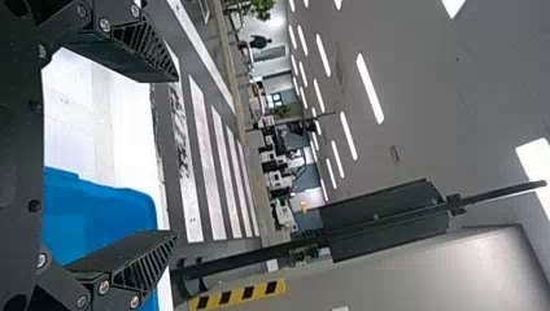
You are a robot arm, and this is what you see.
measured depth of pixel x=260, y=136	7.49 m.
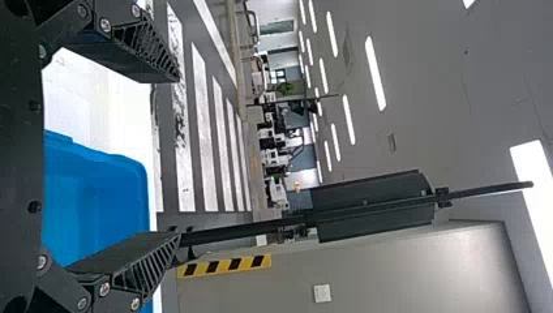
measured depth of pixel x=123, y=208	0.45 m.
